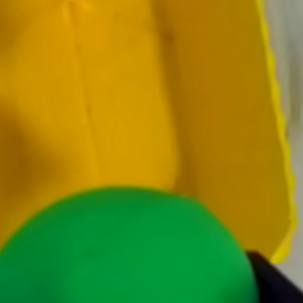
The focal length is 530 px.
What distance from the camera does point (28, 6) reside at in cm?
33.3

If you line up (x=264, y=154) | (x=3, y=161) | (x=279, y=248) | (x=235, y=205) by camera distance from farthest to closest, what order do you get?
(x=3, y=161) → (x=235, y=205) → (x=264, y=154) → (x=279, y=248)

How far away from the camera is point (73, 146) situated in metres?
0.349

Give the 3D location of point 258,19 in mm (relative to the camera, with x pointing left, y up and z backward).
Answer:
(-53, 64, -250)

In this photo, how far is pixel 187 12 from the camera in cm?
32.3

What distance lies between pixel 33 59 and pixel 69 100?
0.036 m

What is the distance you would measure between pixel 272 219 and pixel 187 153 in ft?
0.359

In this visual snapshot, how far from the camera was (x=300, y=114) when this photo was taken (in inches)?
14.26

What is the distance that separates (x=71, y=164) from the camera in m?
0.350

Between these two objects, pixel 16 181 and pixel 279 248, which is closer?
pixel 279 248

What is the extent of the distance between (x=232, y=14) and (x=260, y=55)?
0.033 m

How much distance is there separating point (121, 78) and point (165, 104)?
34 mm

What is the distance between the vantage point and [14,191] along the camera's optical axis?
33.9 centimetres

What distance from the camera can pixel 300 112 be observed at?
362 mm

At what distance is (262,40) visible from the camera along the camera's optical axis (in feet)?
0.824

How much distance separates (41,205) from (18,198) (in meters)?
0.016

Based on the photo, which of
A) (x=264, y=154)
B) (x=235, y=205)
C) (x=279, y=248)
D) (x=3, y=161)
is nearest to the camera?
(x=279, y=248)

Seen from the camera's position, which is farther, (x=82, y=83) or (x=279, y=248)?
(x=82, y=83)

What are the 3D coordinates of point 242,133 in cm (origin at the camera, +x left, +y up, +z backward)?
(-5.0, 1.0, -29.1)

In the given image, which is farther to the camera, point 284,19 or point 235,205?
point 284,19

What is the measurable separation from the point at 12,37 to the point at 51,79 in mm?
38

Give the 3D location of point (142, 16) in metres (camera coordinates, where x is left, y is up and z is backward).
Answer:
(0.005, 0.091, -0.350)

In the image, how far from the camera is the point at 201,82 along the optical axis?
0.333m
